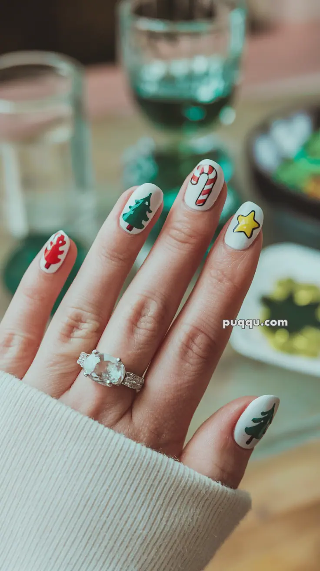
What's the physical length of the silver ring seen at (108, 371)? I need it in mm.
About 20 mm.
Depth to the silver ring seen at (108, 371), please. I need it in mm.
Close to 261 mm.
